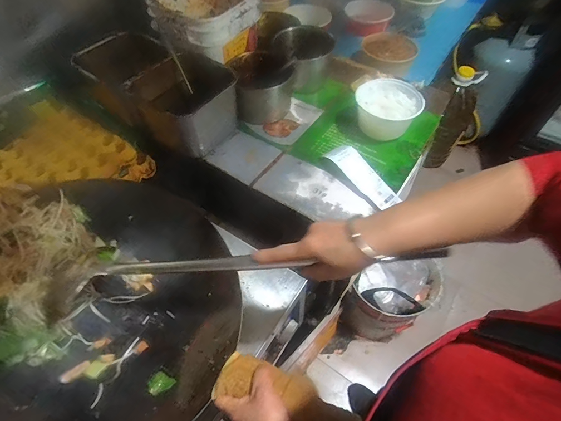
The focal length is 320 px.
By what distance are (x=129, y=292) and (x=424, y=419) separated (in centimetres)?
47.9

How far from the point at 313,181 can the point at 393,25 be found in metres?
0.90

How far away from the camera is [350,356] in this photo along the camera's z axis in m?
1.23

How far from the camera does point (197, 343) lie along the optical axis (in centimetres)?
49.4

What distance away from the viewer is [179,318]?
20.87 inches

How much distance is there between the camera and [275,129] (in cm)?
76.3

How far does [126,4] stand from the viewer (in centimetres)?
120.2

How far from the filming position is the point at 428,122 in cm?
74.2

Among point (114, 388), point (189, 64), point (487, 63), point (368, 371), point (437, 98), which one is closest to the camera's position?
point (114, 388)

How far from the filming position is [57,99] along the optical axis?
2.750 ft

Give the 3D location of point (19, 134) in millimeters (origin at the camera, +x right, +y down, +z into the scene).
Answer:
(-649, -189, 806)

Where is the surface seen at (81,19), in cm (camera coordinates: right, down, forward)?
(-58.1, -55.7, 94.5)

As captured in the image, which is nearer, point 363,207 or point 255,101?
point 363,207

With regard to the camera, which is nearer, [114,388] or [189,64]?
[114,388]

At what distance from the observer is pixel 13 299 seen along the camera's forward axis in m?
0.43

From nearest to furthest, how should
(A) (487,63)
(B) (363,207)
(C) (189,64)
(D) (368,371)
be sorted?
1. (B) (363,207)
2. (C) (189,64)
3. (D) (368,371)
4. (A) (487,63)

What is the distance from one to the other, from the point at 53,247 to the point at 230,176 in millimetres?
326

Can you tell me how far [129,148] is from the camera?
73.8cm

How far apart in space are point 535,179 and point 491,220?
51mm

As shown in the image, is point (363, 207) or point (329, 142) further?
point (329, 142)

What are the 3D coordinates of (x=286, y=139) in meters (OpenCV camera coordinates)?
(0.013, -0.162, 0.738)

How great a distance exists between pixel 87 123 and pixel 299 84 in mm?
550

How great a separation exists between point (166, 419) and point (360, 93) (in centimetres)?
67.1
